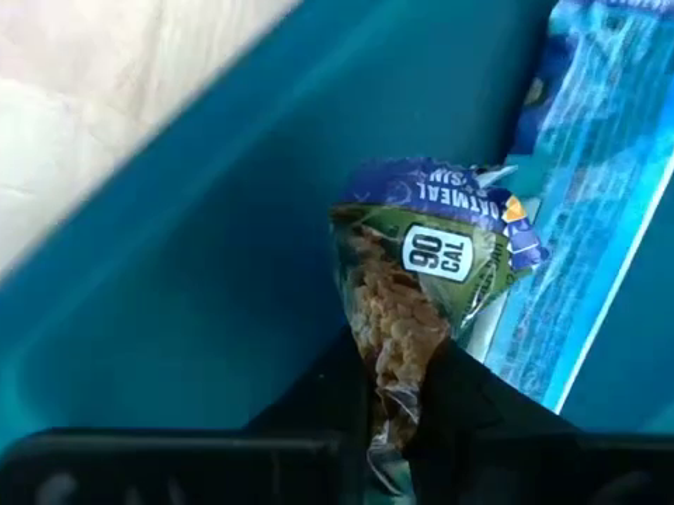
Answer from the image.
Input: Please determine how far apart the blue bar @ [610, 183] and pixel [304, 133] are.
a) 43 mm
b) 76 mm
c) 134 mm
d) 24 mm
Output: b)
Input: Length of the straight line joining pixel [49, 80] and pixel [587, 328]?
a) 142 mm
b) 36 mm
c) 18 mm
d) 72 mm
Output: a)
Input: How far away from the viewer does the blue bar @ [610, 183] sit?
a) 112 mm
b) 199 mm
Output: a)
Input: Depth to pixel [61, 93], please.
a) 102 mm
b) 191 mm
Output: a)
